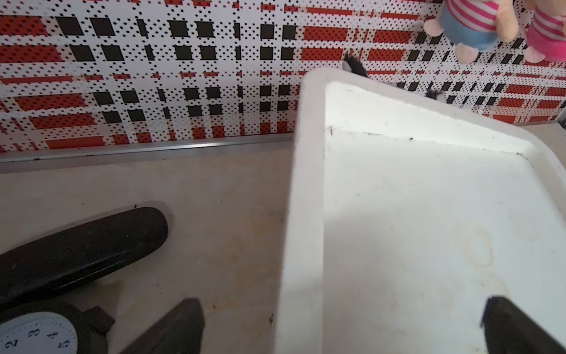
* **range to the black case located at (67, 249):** 0.35 metres.
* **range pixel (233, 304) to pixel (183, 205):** 0.14 metres.
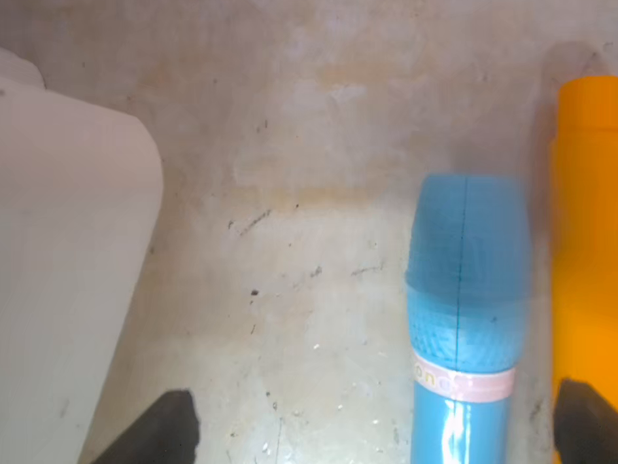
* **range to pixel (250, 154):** 0.21 metres.
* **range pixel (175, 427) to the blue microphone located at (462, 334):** 0.09 metres.
